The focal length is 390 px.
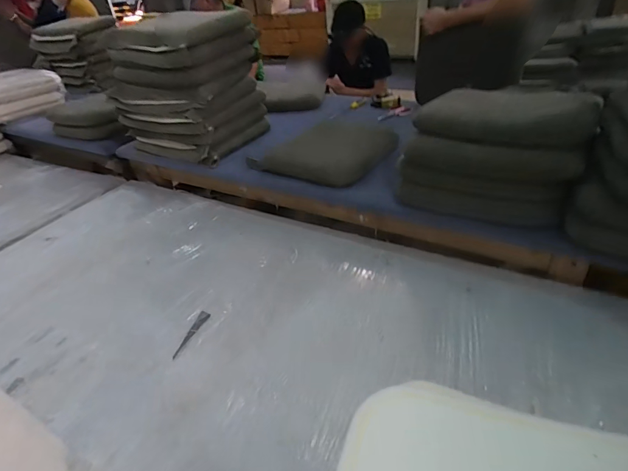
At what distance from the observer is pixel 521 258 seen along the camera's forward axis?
1.08 metres

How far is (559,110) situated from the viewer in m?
1.00

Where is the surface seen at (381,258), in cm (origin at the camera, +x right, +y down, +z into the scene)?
(20.7, 7.2, 120.5)

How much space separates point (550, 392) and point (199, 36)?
4.836 feet

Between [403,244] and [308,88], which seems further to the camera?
[308,88]

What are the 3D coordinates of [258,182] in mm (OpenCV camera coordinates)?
(-209, -202, 1485)

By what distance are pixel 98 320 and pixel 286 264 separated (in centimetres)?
55.7

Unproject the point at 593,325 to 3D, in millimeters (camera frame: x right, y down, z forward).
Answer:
(631, 203, 883)

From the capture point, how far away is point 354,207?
131.0 cm

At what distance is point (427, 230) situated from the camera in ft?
4.03

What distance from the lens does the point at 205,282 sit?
118.4 centimetres

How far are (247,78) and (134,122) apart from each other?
508 mm

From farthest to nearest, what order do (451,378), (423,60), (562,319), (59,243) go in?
1. (423,60)
2. (59,243)
3. (562,319)
4. (451,378)

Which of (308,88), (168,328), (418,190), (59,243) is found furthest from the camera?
(308,88)

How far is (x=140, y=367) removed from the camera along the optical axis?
955mm

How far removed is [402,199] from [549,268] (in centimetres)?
43.9

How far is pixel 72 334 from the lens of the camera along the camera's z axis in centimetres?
107.1

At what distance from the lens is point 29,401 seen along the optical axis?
892 mm

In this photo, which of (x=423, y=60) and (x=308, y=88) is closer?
(x=423, y=60)

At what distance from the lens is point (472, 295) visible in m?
1.04

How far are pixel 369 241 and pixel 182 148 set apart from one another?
0.86m

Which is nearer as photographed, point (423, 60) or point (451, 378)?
point (451, 378)

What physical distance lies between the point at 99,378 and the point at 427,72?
1664 millimetres
